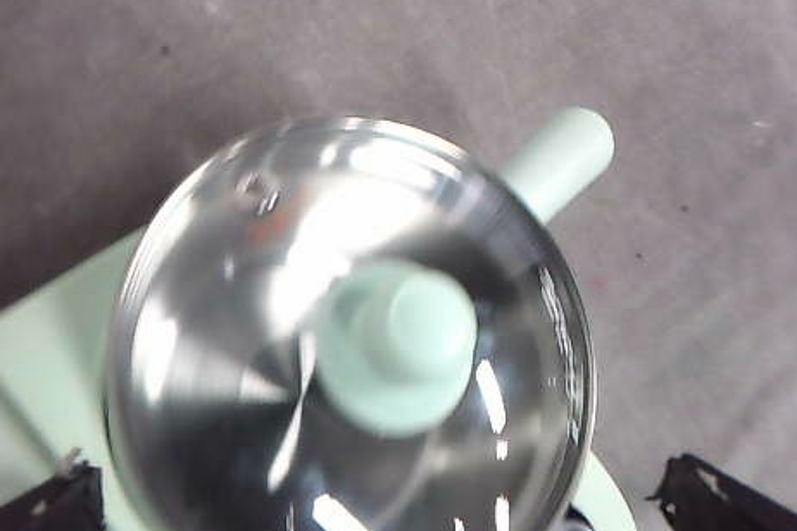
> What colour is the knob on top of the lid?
Pale mint green.
> L/R offset to the lid near <354, 392> from the tips?
That's 0.010 m to the left.
> find the forward offset of the lid near <354, 392> from the fingertips along the gripper's axis
It's 0.090 m.
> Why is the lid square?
It isn't square; the lid is round.
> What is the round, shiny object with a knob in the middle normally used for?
It is normally used to cover a pot or pan while cooking.
